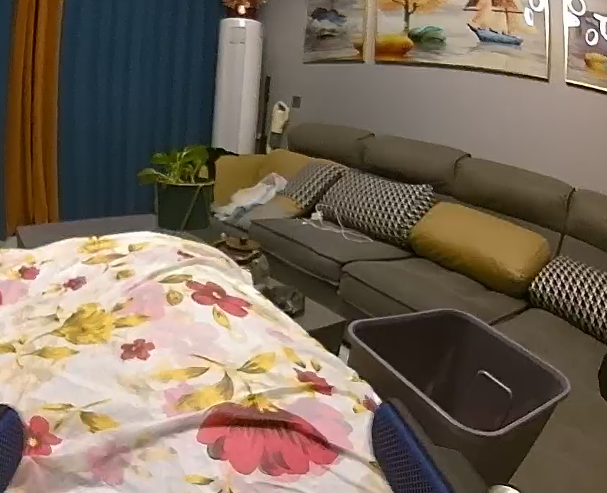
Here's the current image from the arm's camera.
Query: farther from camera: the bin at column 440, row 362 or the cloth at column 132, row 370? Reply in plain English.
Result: Between the bin at column 440, row 362 and the cloth at column 132, row 370, the greater distance from the camera belongs to the bin.
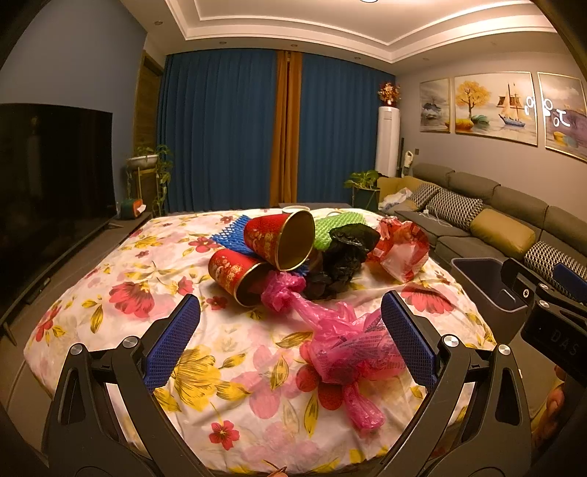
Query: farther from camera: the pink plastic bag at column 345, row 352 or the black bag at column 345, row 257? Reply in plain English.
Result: Between the pink plastic bag at column 345, row 352 and the black bag at column 345, row 257, the greater distance from the camera belongs to the black bag.
